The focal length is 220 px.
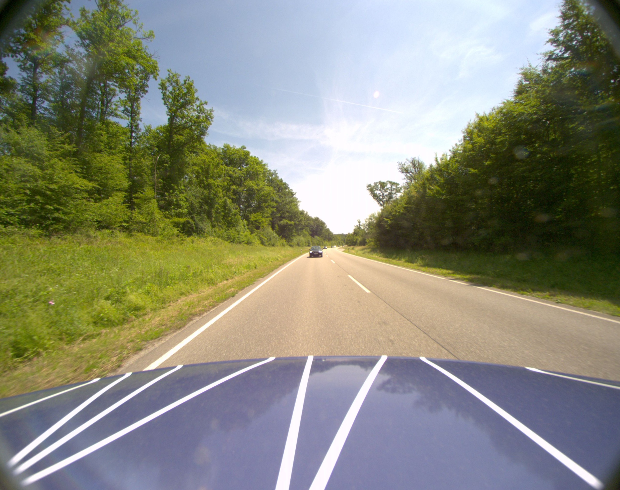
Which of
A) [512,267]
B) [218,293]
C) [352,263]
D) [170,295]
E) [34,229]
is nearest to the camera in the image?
[170,295]

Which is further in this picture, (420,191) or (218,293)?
(420,191)

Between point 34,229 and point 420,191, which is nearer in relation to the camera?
point 34,229

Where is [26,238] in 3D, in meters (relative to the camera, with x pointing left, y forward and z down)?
(10.68, 8.17, -0.32)

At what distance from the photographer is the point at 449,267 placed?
14020mm

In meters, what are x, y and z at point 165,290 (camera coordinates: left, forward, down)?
(5.40, 8.08, 1.59)

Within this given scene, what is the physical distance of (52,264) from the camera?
675cm

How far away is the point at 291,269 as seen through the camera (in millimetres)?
15754

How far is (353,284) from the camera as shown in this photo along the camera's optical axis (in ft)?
29.9

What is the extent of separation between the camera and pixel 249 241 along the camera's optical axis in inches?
1339

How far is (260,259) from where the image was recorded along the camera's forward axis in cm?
2063

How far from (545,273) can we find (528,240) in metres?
6.97

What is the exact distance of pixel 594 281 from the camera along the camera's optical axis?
7.54 metres

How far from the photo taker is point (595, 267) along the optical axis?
8134 millimetres

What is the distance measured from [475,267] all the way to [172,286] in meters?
15.4

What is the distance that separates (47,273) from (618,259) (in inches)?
798

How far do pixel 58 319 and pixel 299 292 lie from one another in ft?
19.2

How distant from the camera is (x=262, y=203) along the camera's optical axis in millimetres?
54265

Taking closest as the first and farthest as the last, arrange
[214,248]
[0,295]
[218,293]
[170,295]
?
[0,295]
[170,295]
[218,293]
[214,248]

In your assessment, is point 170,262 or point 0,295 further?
point 170,262

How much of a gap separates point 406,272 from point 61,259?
1492 cm

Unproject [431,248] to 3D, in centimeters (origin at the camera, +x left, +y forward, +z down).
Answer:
(-1390, 2510, 14)

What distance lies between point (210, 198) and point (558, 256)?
108ft
